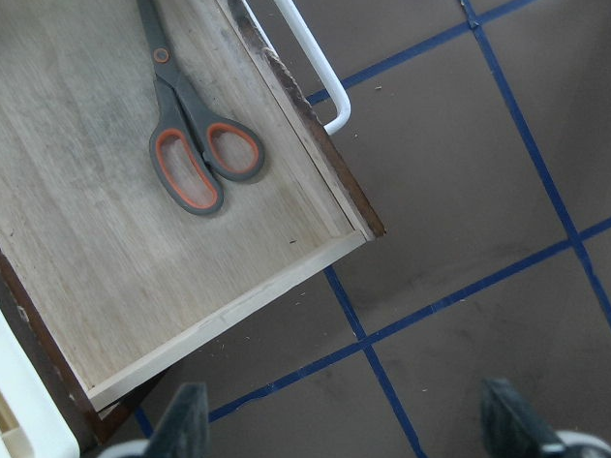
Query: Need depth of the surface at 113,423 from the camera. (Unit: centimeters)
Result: 26.7 cm
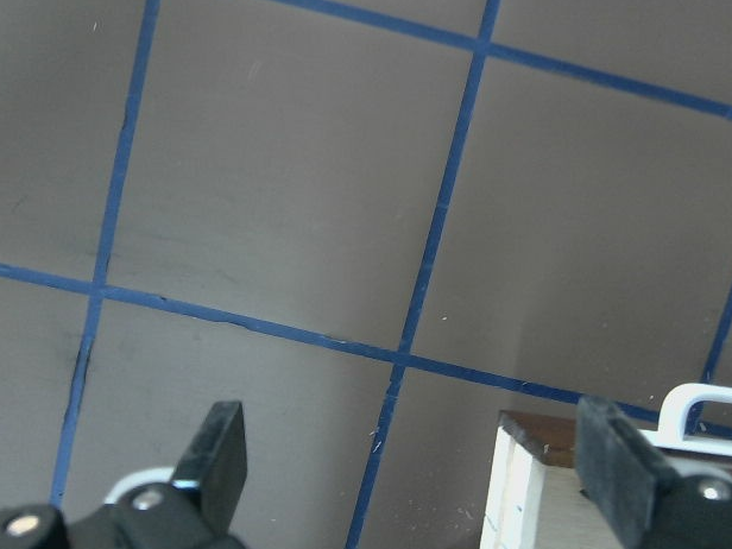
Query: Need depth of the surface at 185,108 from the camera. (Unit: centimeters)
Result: 41.0 cm
